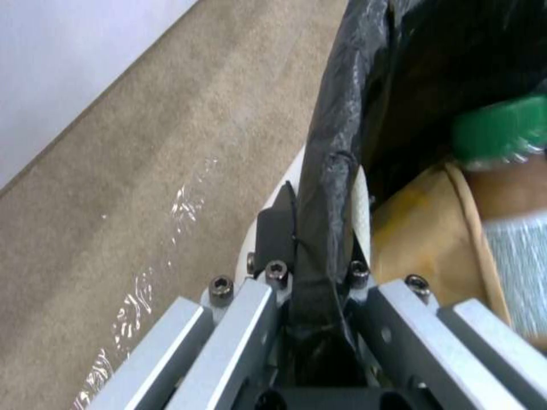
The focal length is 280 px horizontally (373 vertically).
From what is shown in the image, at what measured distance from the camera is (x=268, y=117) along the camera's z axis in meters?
0.658

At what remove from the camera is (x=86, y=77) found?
17.67 inches

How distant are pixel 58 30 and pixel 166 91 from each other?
0.230 meters

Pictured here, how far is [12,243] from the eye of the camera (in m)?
0.399

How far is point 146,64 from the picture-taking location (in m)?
0.583

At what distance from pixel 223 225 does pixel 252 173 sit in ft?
0.367

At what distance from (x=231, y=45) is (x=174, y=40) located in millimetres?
141

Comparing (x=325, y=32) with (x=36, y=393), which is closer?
(x=36, y=393)

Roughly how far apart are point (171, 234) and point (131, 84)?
257 millimetres

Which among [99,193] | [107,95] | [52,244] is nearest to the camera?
[52,244]

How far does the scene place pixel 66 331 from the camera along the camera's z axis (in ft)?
1.259

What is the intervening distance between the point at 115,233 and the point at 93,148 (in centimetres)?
13.0

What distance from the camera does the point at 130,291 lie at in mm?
427

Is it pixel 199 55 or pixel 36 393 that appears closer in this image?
pixel 36 393

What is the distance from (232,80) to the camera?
657 mm

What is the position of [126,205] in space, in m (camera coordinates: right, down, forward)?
(-0.249, 0.000, 0.471)

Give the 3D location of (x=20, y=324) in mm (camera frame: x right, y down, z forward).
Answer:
(-339, 120, 370)

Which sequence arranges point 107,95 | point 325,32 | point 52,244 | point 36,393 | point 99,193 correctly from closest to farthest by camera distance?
point 36,393
point 52,244
point 99,193
point 107,95
point 325,32

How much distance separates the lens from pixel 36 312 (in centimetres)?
38.0

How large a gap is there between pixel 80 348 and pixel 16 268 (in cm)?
12.7

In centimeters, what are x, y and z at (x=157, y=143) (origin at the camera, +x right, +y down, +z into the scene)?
(-22.2, -8.9, 53.2)

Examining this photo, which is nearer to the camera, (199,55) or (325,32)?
(199,55)

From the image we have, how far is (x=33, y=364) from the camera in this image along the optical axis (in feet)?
1.181
